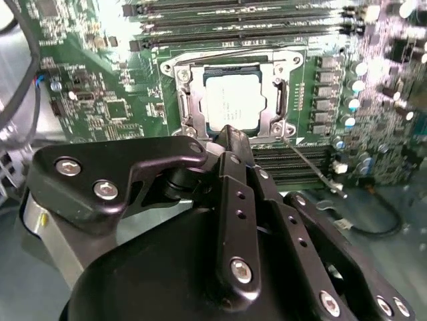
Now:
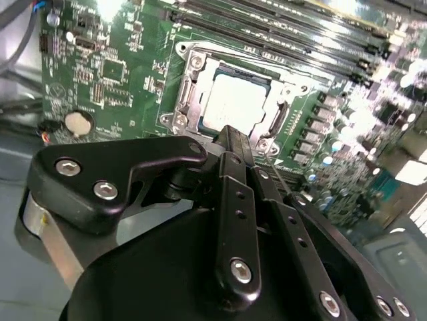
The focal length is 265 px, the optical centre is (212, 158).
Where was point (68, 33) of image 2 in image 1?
[69, 93]
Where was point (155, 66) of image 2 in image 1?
[150, 92]
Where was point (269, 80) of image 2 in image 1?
[258, 65]
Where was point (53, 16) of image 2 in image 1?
[55, 83]
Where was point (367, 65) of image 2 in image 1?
[353, 11]
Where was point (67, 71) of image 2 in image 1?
[82, 124]
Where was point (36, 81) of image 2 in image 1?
[62, 140]
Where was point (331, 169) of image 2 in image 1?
[359, 129]
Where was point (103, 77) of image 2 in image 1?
[111, 118]
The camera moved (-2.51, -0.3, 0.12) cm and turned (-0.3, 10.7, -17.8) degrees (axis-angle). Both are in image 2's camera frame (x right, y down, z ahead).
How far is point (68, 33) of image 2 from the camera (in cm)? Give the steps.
Match in image 1: (69, 93)
Lens distortion: small
With the camera's turn undone = (69, 93) rotated by (0.3, -10.7, 17.8) degrees = (30, 30)
Shift in x = 30 − 68 = -38 px
Pixels from centre = 30 − 212 = -182 px
Depth = (focal length × move right − pixels from centre × move ahead) / shift = (265 × (-2.51) − (-182) × 0.12) / (-38) = (-665.15 − (-21.84)) / (-38) = -643.31 / (-38) = 16.9 cm
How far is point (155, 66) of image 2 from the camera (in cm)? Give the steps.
Match in image 1: (150, 92)
Lens distortion: small
With the camera's turn undone = (150, 92) rotated by (0.3, -10.7, 17.8) degrees = (121, 62)
Shift in x = 121 − 155 = -34 px
Pixels from centre = 121 − 212 = -91 px
Depth = (focal length × move right − pixels from centre × move ahead) / shift = (265 × (-2.51) − (-91) × 0.12) / (-34) = (-665.15 − (-10.92)) / (-34) = -654.23 / (-34) = 19.2 cm
